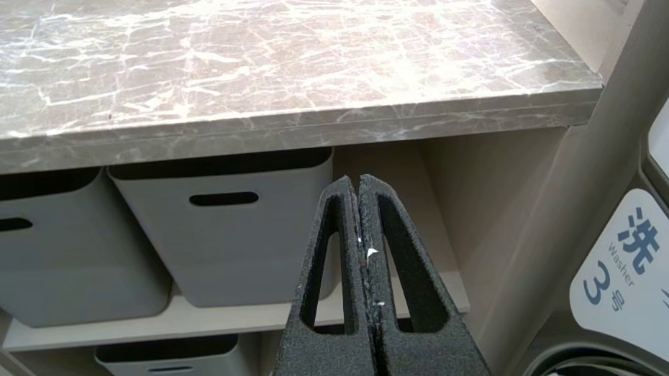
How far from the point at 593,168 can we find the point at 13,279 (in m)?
0.685

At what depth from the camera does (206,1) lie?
20.06 inches

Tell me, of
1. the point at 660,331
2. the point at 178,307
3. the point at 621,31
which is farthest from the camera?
the point at 178,307

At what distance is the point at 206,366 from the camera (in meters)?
0.799

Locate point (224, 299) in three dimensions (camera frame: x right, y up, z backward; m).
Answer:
(-0.166, -0.168, -0.694)

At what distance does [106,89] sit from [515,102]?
336mm

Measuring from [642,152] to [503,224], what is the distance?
24.0 centimetres

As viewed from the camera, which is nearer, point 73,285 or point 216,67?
point 216,67

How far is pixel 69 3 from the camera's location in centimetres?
51.9

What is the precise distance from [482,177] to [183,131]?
399 millimetres

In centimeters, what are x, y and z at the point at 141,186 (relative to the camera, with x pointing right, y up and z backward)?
(-20.9, 0.1, -49.8)

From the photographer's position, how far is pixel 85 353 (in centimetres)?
90.4

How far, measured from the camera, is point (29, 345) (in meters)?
0.678

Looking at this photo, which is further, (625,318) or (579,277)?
(579,277)

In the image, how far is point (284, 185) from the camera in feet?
1.671

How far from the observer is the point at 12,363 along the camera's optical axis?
27.35 inches

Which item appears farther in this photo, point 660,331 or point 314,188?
point 314,188

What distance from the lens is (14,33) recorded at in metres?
0.471

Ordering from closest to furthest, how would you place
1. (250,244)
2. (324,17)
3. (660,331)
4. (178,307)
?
1. (660,331)
2. (324,17)
3. (250,244)
4. (178,307)

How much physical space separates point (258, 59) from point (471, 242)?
1.380ft

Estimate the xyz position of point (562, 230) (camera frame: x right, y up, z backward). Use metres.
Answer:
(0.237, -0.045, -0.493)

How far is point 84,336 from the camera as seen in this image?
68.7 centimetres

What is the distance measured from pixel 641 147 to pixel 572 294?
15.1 cm
